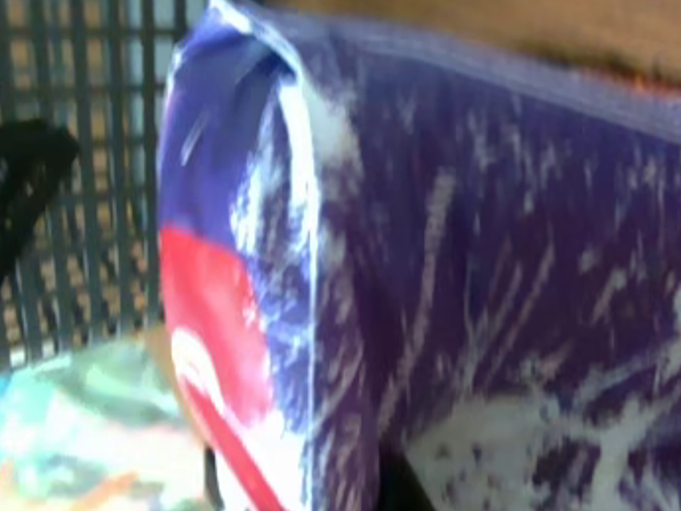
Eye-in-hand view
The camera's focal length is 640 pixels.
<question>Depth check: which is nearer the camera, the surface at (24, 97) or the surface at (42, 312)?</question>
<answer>The surface at (24, 97).</answer>
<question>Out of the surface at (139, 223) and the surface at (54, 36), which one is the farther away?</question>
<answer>The surface at (139, 223).</answer>
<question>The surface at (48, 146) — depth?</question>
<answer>10 inches.</answer>
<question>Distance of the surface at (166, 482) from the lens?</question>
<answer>42 inches.</answer>
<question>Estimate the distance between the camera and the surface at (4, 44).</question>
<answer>14 inches.</answer>
